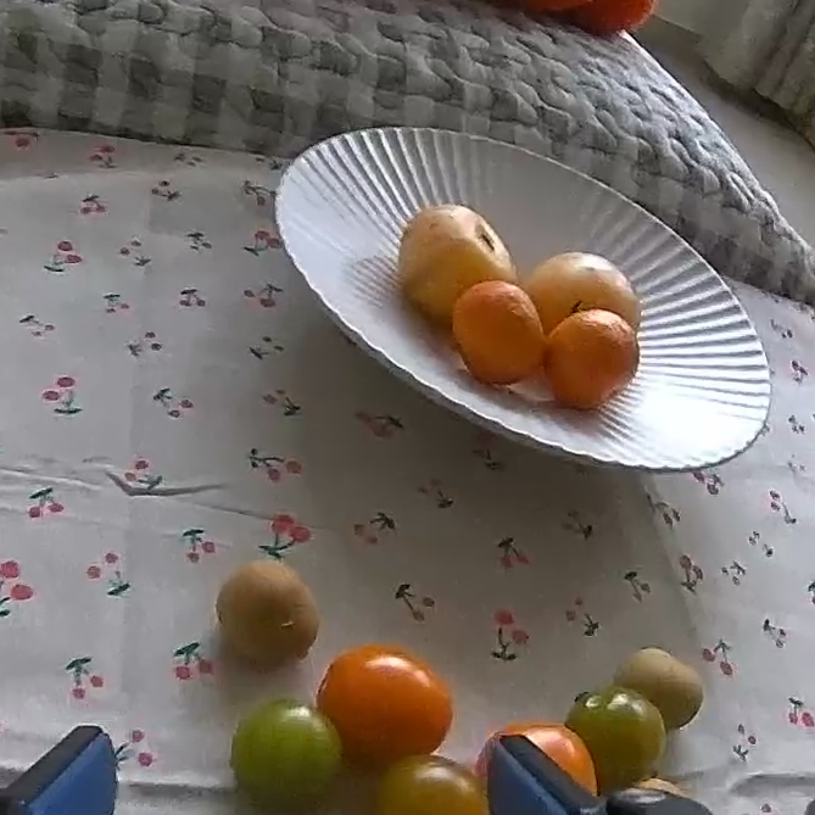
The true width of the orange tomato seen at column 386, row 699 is 30 mm.
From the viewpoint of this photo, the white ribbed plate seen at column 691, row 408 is 331 mm away.
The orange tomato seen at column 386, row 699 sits 230 mm from the camera.
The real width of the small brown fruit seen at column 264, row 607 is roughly 26 mm.
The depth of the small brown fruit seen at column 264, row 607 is 245 mm.
